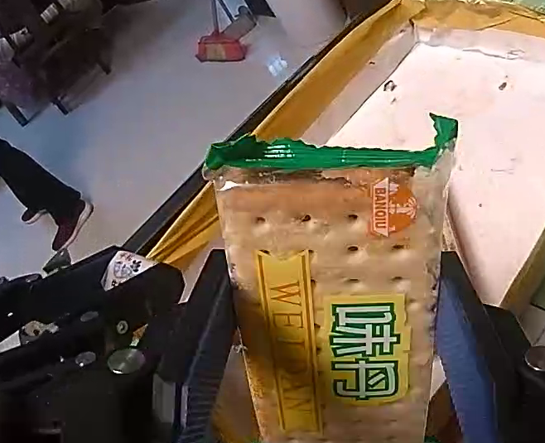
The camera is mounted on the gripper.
- lens-to-pixel 243,262 distance (cm): 11
- lens-to-pixel 412,175 distance (cm): 11
- lens-to-pixel 9,164 distance (cm): 183
- lens-to-pixel 46,430 distance (cm): 7
- lens-to-pixel 389,370 distance (cm): 11
- lens-to-pixel 95,121 distance (cm): 264
